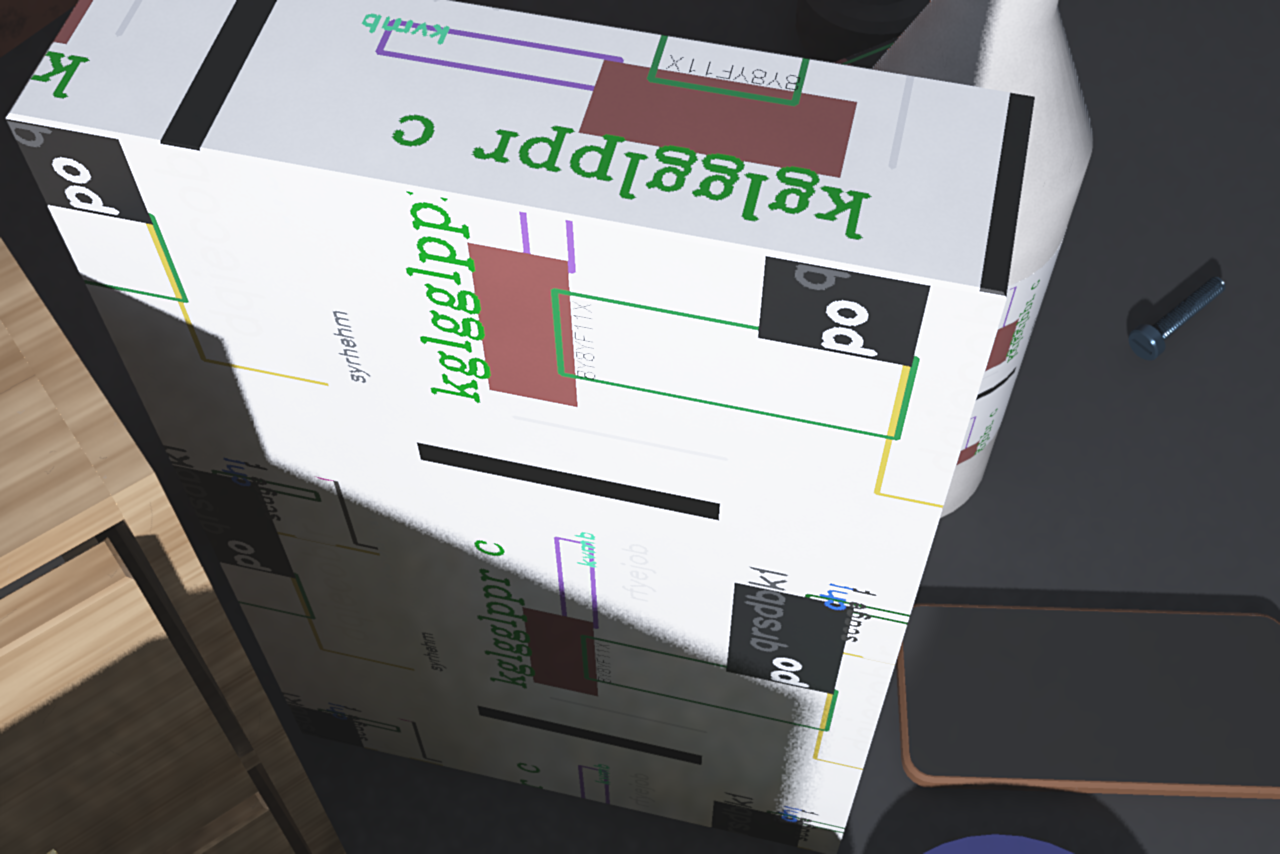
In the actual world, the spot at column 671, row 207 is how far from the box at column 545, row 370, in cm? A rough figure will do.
6 centimetres
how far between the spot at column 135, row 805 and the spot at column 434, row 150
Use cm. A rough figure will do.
18 centimetres
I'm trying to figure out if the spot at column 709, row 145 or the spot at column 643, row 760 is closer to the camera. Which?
The spot at column 709, row 145
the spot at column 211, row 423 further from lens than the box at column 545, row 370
Yes
